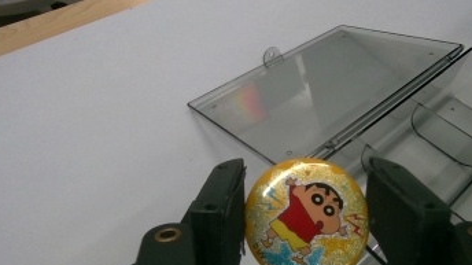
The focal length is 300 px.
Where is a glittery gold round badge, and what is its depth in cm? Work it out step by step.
Position in the image: (306, 224)
Edge pixels: (246, 221), (367, 221)
Size in the image = 367 - 246 = 121 px
Real size ≈ 3.8 cm
Depth = focal length × real size / size in the image = 300 × 3.8 / 121 = 9.4 cm
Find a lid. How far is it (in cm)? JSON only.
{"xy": [302, 103], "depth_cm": 24.5}
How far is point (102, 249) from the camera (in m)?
0.174
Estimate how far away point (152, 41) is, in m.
0.289
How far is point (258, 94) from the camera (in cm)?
25.0
